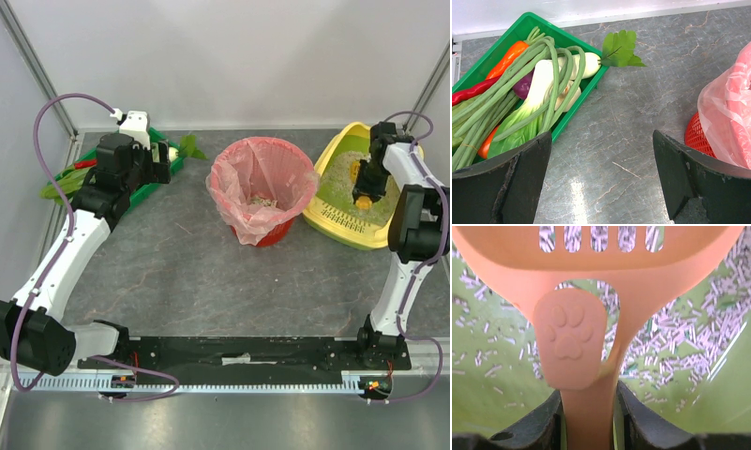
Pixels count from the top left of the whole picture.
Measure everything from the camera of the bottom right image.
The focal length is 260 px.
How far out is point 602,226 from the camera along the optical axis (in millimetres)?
136

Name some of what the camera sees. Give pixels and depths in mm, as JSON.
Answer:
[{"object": "orange slotted scoop", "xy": [597, 262], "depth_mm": 99}]

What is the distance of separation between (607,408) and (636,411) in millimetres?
12

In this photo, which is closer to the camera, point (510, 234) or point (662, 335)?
point (510, 234)

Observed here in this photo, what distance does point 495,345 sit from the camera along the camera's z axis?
184mm

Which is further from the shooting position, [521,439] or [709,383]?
[709,383]

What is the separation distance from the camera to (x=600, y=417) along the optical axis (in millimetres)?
97

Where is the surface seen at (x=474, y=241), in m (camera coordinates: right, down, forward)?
(-0.044, -0.034, 0.091)

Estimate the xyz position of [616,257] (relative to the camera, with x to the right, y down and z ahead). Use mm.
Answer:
(6, -31, 101)

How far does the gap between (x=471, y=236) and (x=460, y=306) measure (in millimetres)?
92

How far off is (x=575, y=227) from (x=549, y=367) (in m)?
0.087

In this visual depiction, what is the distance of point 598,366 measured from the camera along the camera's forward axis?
8.3cm

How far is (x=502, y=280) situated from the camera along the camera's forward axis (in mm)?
92

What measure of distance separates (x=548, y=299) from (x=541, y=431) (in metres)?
0.040

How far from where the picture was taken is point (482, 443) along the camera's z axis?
3.8 centimetres

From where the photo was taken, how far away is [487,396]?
0.214 m

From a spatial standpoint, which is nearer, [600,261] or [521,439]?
[521,439]

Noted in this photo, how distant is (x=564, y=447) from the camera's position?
0.108 meters
